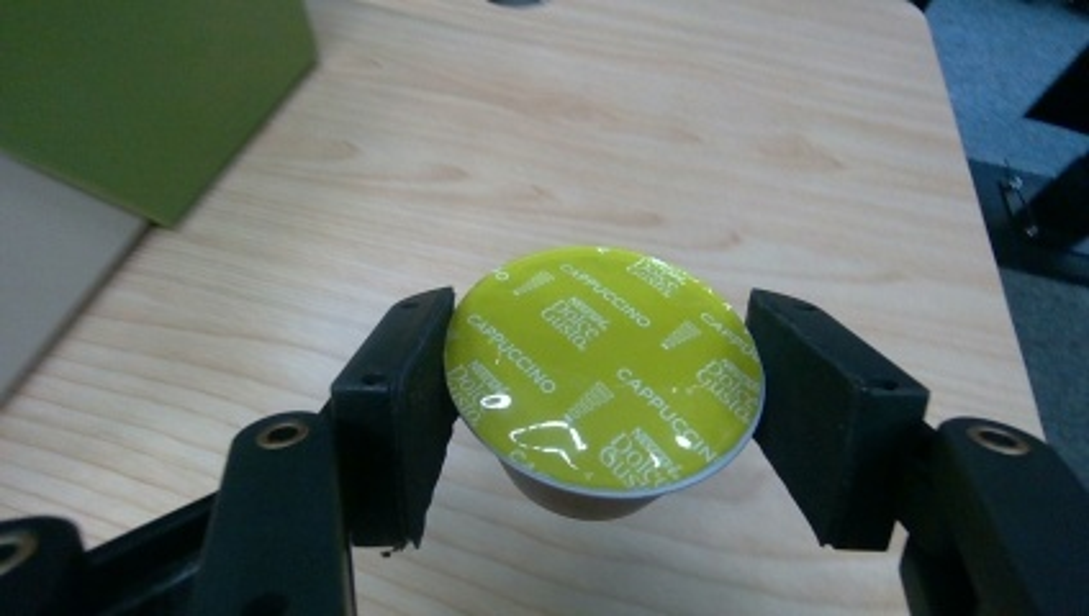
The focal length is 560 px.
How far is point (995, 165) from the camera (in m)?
1.249
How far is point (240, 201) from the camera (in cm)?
22.1
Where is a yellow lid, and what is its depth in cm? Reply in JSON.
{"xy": [607, 373], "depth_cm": 7.9}
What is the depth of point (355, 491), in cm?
7.0
